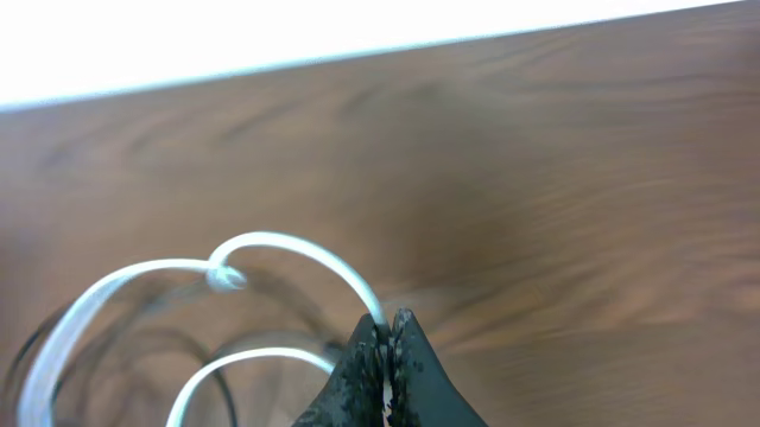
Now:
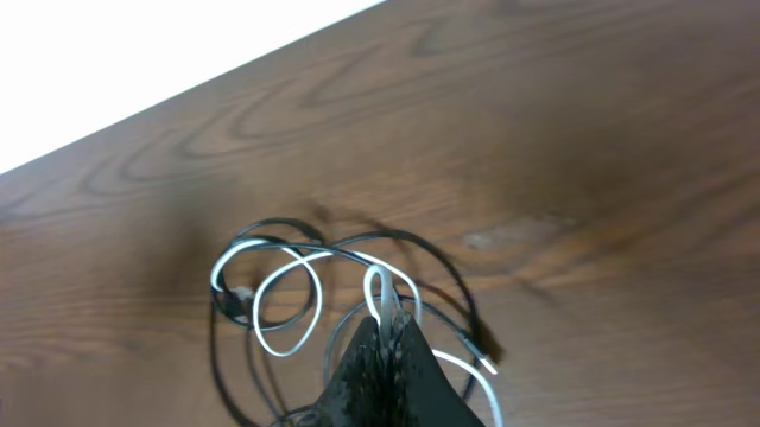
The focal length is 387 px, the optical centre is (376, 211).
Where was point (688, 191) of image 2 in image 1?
[563, 276]
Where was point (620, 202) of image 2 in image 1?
[515, 279]
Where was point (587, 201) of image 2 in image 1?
[489, 276]
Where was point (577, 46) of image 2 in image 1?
[484, 142]
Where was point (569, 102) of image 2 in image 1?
[477, 188]
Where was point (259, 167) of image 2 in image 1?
[158, 201]
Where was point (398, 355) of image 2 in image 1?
on the gripper
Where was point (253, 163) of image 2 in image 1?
[151, 194]
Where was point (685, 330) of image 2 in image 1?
[562, 394]
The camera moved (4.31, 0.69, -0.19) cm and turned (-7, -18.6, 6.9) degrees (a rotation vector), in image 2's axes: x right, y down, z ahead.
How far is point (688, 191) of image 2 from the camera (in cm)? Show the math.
Same point in image 1: (563, 276)
Lens distortion: small
With the camera's turn undone = (563, 276) rotated by (7, 18.6, -6.9) degrees = (757, 201)
Disparity in x = 757 - 688 = 69 px
Pixels from centre = 757 - 376 = 381 px
Depth = (focal length × move right - pixels from centre × move ahead) / disparity = (387 × 4.31 - 381 × (-0.19)) / 69 = (1667.97 - (-72.39)) / 69 = 1740.36 / 69 = 25.2 cm
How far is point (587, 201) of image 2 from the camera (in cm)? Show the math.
Same point in image 1: (489, 276)
Lens distortion: small
With the camera's turn undone = (489, 276) rotated by (7, 18.6, -6.9) degrees = (649, 210)
Disparity in x = 649 - 587 = 62 px
Pixels from centre = 649 - 376 = 273 px
Depth = (focal length × move right - pixels from centre × move ahead) / disparity = (387 × 4.31 - 273 × (-0.19)) / 62 = (1667.97 - (-51.87)) / 62 = 1719.84 / 62 = 27.7 cm
